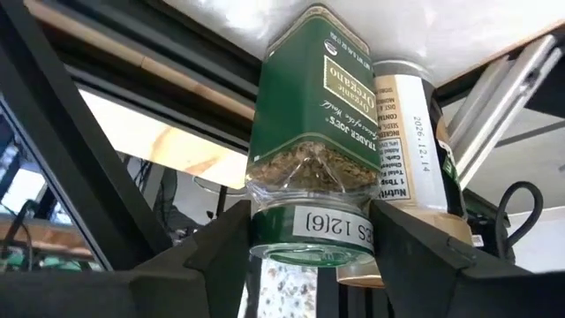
Would you say the tan-lidded jar at (410, 140) lies more than 78 mm from where the camera is? Return a boolean.
Answer: true
Checking: how far is the green-lidded oregano jar at (308, 115) from my camera right now? No need to be exact.
Answer: 103 mm
What's the camera's distance to the spot at pixel (214, 95)? No need to be exact.
Answer: 183 mm
Give the 3D distance separating the green-lidded oregano jar at (308, 115) and the tan-lidded jar at (410, 140). No need to be exact.
Answer: 50 mm
What is the true 3D distance from the spot at pixel (450, 245) to the spot at pixel (375, 279)? No need to be exact.
Answer: 66 mm
In three-dimensional space, how far apart are the spot at pixel (439, 156) and the spot at pixel (69, 246)? No need to be exact.
Answer: 1103 mm
Is it the case that the spot at pixel (450, 245) is closer to the camera than the spot at pixel (49, 147)? Return a boolean.
Answer: true
